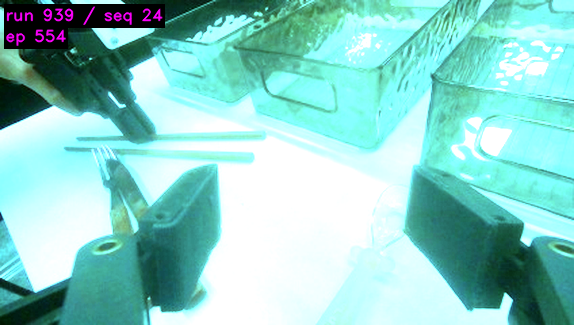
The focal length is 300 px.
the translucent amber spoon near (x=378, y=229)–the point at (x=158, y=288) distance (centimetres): 16.1
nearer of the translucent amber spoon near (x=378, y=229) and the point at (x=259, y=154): translucent amber spoon near (x=378, y=229)
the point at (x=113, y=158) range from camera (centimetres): 30.4
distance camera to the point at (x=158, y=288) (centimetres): 6.5
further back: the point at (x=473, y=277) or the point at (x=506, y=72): point at (x=506, y=72)
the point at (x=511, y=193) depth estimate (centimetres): 18.8
